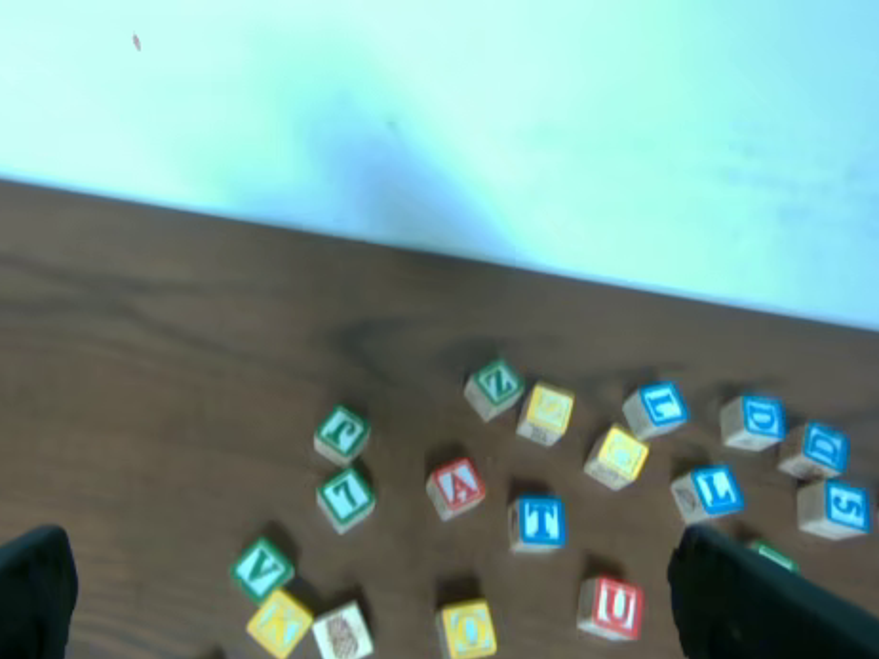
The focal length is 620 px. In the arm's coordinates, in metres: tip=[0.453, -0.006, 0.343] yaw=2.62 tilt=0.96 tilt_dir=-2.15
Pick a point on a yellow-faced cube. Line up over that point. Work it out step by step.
Yellow-faced cube: pixel (280, 621)
Spot straight below the gripper: (322, 648)
Error right in the image ≈ -0.025 m
Error up in the image ≈ 0.014 m
Image right, in the arm's axes = (cos(yaw), sin(yaw)) = (cos(2.62), sin(2.62)) = (-0.867, 0.498)
Image up, in the arm's axes = (-sin(yaw), cos(yaw)) = (-0.498, -0.867)
Move = error right × image right + error up × image up = -0.025 × (-0.867, 0.498) + 0.014 × (-0.498, -0.867) = (0.015, -0.025) m
Goal = tip + move = (0.453, -0.006) + (0.015, -0.025) = (0.468, -0.031) m
Distance to move = √(0.015² + (-0.025)²) = 0.029 m
Lined up to begin with (within 0.02 m)? 0.029 ≥ 0.02, so no
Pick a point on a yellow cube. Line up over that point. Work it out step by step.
Yellow cube: pixel (467, 629)
Spot straight below the gripper: (322, 648)
Error right in the image ≈ 0.090 m
Error up in the image ≈ 0.012 m
Image right, in the arm's axes = (cos(yaw), sin(yaw)) = (cos(2.62), sin(2.62)) = (-0.867, 0.498)
Image up, in the arm's axes = (-sin(yaw), cos(yaw)) = (-0.498, -0.867)
Move = error right × image right + error up × image up = 0.090 × (-0.867, 0.498) + 0.012 × (-0.498, -0.867) = (-0.084, 0.034) m
Goal = tip + move = (0.453, -0.006) + (-0.084, 0.034) = (0.369, 0.028) m
Distance to move = √((-0.084)² + 0.034²) = 0.091 m
Lined up to begin with (within 0.02 m)? 0.091 ≥ 0.02, so no
